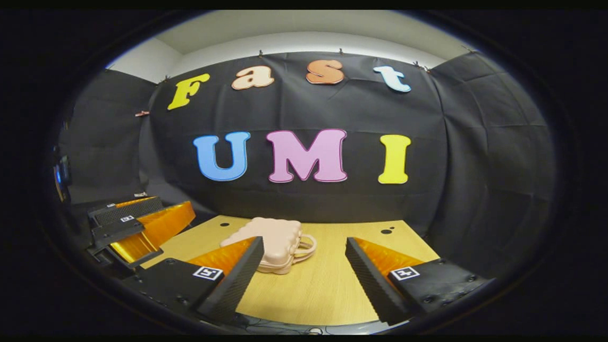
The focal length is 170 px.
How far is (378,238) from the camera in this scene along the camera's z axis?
0.66 meters

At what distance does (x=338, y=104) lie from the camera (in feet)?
2.51

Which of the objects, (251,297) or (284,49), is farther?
(284,49)

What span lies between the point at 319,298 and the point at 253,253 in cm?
40.1

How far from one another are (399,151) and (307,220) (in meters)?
0.63

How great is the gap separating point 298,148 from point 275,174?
182 millimetres

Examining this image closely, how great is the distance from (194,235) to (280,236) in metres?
0.51

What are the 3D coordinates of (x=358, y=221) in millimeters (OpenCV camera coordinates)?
(294, 308, 840)

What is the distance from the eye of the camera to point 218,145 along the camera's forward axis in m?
0.81

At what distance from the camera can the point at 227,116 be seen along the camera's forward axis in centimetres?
79.4

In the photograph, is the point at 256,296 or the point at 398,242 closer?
the point at 256,296

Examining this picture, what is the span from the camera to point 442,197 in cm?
73.9

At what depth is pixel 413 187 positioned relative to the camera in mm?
763

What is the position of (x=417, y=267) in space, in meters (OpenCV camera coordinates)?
(0.070, 0.066, 0.070)

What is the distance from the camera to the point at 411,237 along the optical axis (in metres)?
0.61

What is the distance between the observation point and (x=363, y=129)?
29.90 inches

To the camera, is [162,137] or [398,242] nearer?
[398,242]
